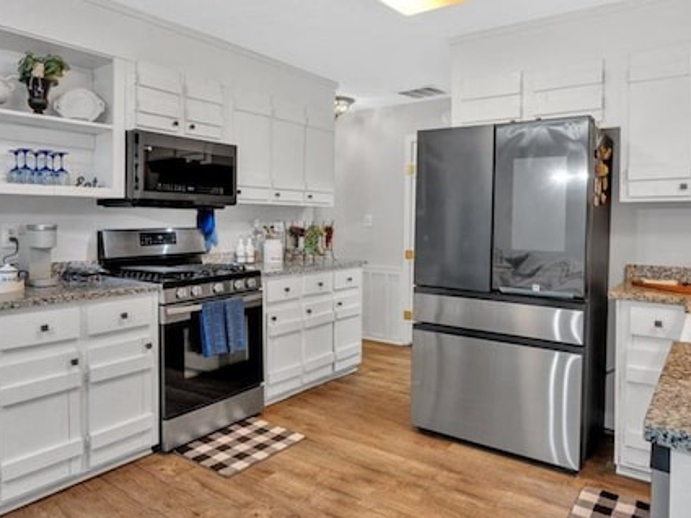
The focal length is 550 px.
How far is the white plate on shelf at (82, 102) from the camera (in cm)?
310.4
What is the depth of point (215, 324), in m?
3.160
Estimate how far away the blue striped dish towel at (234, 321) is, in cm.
328.9
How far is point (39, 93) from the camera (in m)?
2.881
